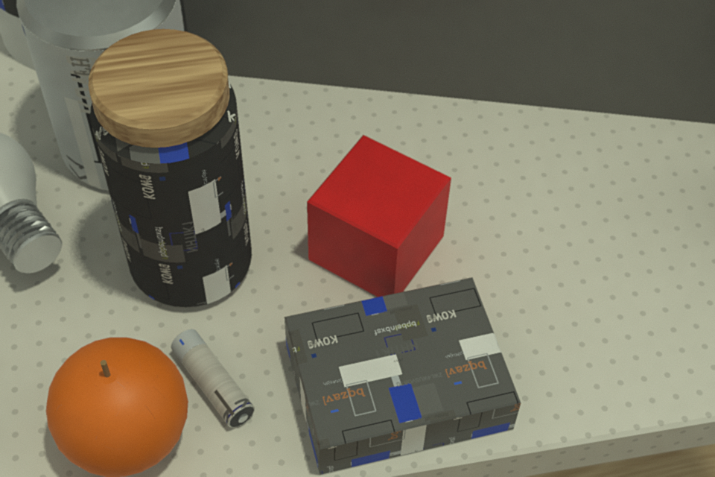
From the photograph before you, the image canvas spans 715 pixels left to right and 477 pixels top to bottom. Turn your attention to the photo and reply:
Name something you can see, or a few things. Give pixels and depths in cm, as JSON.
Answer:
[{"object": "box", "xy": [399, 375], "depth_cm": 49.6}, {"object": "jar", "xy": [173, 164], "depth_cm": 45.5}]

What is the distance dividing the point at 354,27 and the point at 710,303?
0.232 meters

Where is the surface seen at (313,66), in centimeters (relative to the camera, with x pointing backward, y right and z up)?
(-62.5, -2.4, 9.6)

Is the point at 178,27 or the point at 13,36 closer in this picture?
the point at 178,27

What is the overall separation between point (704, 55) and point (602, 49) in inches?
2.06

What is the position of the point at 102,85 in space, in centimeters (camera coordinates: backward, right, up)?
(-45.1, -10.2, 6.1)

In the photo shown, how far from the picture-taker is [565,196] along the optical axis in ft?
1.941

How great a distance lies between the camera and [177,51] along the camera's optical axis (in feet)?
1.518

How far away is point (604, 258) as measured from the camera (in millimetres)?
568

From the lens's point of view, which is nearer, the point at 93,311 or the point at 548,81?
the point at 93,311

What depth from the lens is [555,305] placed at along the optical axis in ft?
1.809

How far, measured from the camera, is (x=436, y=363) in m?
0.500

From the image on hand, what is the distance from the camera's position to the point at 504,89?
2.039 ft

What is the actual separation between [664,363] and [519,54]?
0.181 metres

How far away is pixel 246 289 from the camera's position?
55.4cm

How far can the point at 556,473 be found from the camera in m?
1.342

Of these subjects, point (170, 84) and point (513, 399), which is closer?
point (170, 84)

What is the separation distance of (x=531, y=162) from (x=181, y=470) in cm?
24.9
